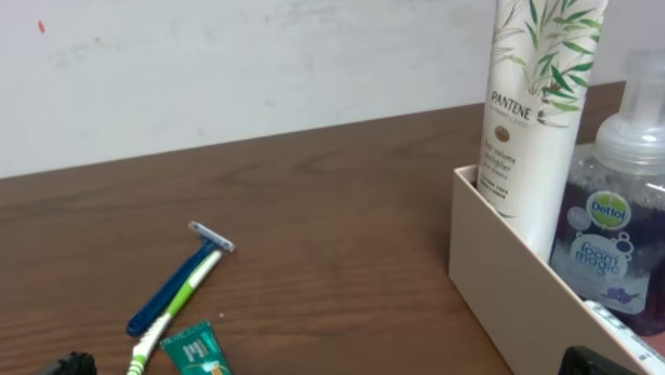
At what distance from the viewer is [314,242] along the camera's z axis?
1.369ft

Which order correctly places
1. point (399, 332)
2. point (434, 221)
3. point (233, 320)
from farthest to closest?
point (434, 221) > point (233, 320) > point (399, 332)

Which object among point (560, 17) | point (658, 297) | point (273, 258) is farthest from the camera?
point (273, 258)

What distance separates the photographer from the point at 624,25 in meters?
0.632

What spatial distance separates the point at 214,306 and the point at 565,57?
279 mm

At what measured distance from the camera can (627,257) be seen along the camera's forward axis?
26.4 cm

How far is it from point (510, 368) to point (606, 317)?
6.0 cm

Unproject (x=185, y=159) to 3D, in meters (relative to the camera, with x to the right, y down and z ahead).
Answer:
(-0.181, -0.034, 0.587)

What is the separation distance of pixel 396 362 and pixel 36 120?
0.508 metres

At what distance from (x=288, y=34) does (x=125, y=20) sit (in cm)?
18.0

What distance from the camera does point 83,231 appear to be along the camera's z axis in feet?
1.517

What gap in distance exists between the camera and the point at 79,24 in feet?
1.704

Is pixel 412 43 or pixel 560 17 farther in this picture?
pixel 412 43

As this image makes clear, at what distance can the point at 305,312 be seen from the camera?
0.344m

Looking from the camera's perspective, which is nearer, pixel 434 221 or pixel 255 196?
pixel 434 221

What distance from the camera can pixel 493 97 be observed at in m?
0.271

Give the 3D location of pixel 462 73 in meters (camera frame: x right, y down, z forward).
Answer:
(0.166, -0.145, 0.626)

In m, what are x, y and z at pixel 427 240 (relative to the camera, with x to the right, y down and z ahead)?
(0.079, 0.045, 0.404)

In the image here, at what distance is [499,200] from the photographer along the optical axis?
28.0 centimetres

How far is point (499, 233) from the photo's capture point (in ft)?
0.866

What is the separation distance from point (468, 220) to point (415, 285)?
2.98 inches

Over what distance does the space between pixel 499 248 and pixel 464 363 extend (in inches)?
3.17

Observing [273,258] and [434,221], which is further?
[434,221]
